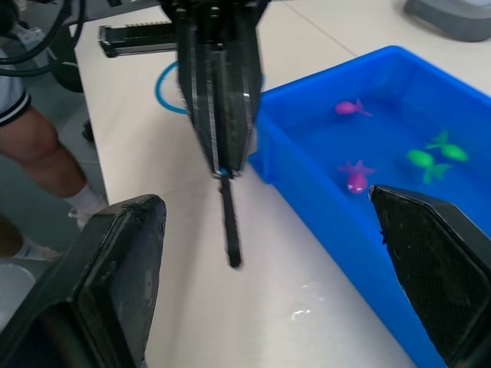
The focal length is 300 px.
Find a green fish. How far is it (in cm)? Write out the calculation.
Position in the image: (422, 159)
Opposite edges: (408, 158), (442, 176)
Size in pixels = sqrt((442 - 408)**2 + (176 - 158)**2) = 38 px
Physical size ~ 3.6 cm
Depth = focal length * physical size / size in pixels = 300 * 3.6 / 38 = 28.4 cm
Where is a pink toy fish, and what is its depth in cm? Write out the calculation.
Position in the image: (357, 180)
Opposite edges: (341, 166), (367, 184)
Size in pixels = sqrt((367 - 341)**2 + (184 - 166)**2) = 32 px
Physical size ~ 3.1 cm
Depth = focal length * physical size / size in pixels = 300 * 3.1 / 32 = 29.1 cm
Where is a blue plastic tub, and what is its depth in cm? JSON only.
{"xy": [415, 101], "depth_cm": 33.0}
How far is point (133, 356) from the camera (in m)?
0.064
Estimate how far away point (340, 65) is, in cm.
30.2
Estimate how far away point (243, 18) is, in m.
0.128
